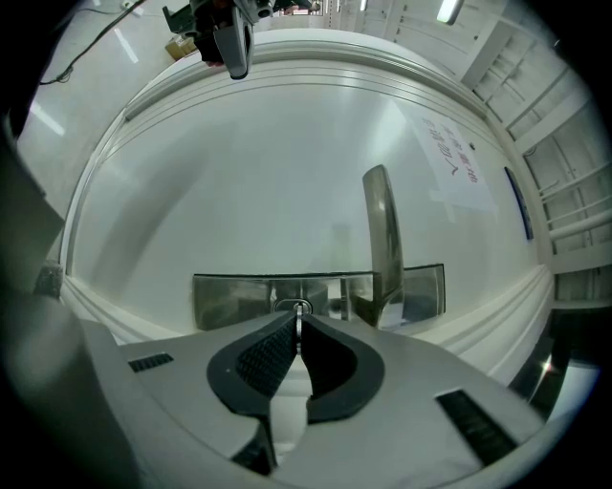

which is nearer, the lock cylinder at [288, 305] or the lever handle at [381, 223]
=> lever handle
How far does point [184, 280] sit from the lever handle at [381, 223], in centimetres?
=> 23.4
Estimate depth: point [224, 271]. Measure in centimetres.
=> 15.9
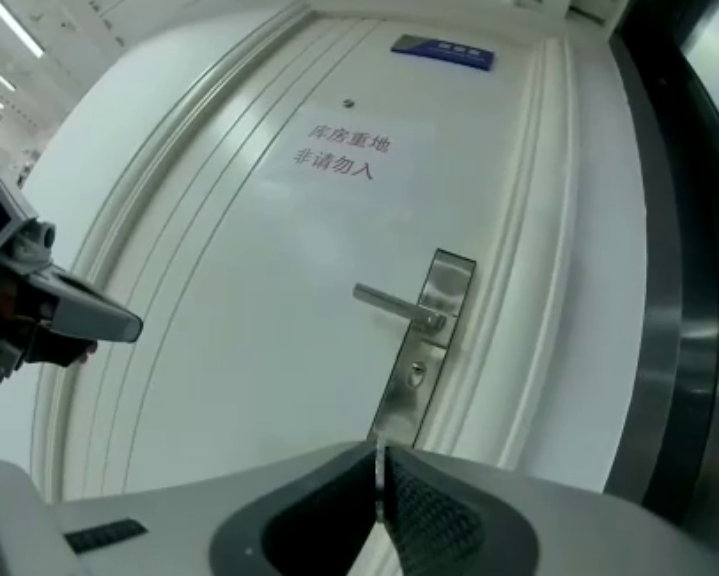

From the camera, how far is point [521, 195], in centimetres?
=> 41.5
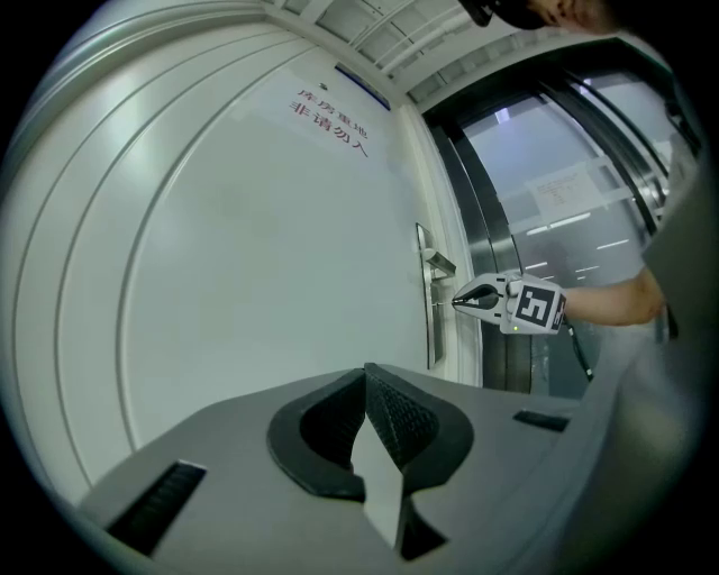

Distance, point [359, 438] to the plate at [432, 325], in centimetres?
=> 25.2
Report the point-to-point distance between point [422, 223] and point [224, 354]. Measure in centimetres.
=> 46.2
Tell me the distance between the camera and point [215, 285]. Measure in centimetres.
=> 12.2
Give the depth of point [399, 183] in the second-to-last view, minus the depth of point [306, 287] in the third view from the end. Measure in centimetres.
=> 34.5
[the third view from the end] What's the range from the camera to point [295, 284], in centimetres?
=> 15.2
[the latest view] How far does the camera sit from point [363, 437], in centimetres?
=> 18.6
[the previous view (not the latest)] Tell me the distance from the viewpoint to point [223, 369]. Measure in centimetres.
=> 43.5
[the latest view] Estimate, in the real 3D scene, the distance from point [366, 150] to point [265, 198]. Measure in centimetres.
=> 28.7
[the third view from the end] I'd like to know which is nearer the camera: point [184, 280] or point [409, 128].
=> point [184, 280]
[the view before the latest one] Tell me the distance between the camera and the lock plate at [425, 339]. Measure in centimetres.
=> 39.0
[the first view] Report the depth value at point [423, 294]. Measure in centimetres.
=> 14.8
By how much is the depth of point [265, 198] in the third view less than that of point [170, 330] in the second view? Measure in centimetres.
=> 31.2
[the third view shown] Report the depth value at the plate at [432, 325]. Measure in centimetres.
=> 34.0
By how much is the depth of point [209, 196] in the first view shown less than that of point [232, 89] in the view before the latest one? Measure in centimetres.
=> 51.6
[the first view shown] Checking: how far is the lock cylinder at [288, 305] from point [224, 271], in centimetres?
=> 8.7
